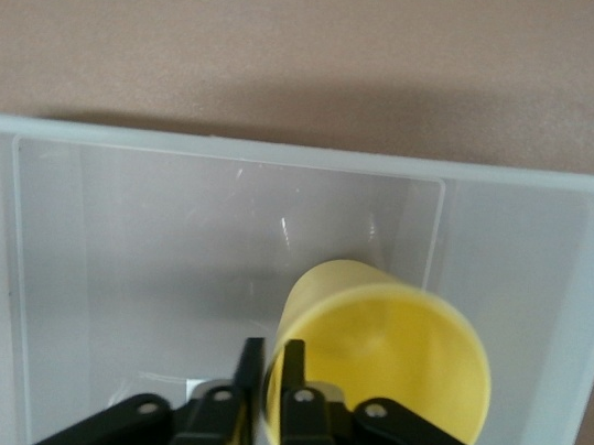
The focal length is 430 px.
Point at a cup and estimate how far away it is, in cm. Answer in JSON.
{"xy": [381, 337], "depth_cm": 22.0}
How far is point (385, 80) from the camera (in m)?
0.20
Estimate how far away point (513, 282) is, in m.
0.23
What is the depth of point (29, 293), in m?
0.22
